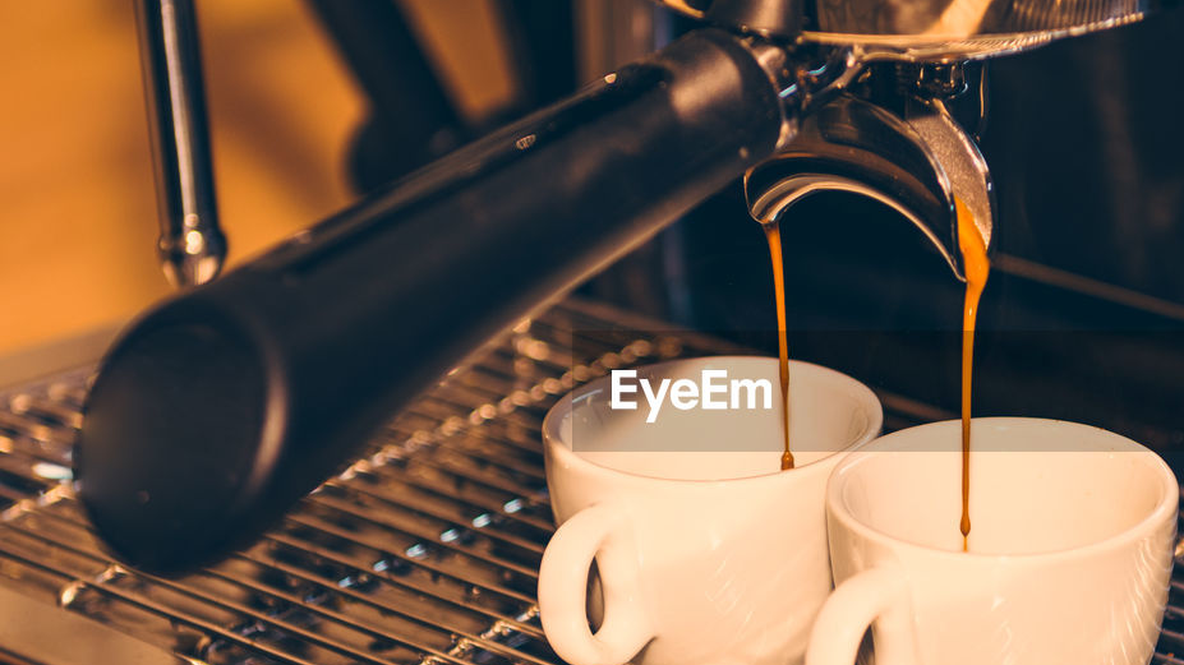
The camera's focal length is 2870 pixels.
- how long the coffee stream at pixel <967, 359> in real life
Tell me briefly.
- Probably 6.4 cm.
- How far away from the viewer does the cup handle at pixel <844, 647> sit? Answer in a sentence.
- It's 52.9 cm away.
- Sanity check: how long is the cup rim at pixel <1037, 557> really? Answer in a sentence.
- I'd say 6.8 cm.
- How far off is the portafilter spout at pixel <881, 167> from the white espresso cup at pixel <996, 601>? Answer in a sentence.
- I'd say 8.3 cm.
